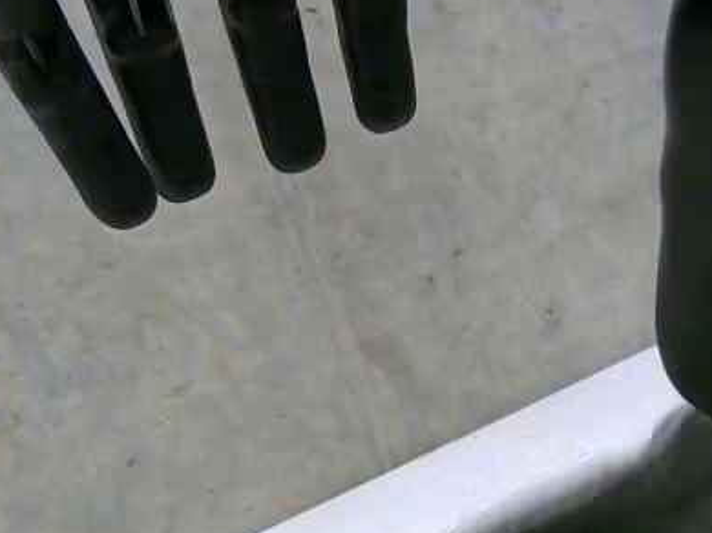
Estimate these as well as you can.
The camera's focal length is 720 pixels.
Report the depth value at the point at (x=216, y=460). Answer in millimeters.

606

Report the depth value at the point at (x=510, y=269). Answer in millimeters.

711

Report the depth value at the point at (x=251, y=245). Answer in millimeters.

632

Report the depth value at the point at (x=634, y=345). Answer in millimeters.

748

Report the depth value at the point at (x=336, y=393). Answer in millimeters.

645

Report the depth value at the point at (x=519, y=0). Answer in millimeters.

740

